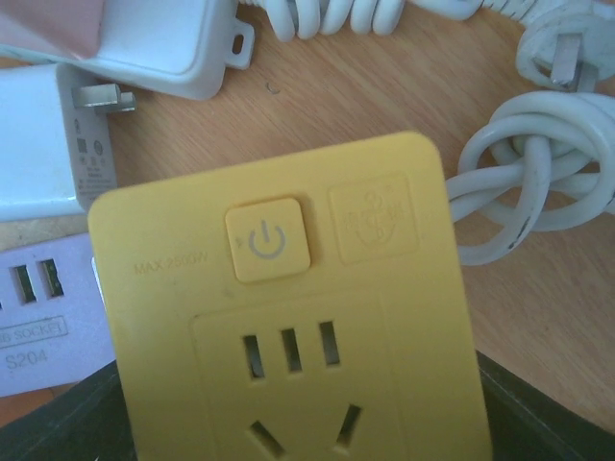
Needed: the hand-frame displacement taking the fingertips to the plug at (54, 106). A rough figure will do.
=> left 3 inches, up 2 inches, forward 2 inches
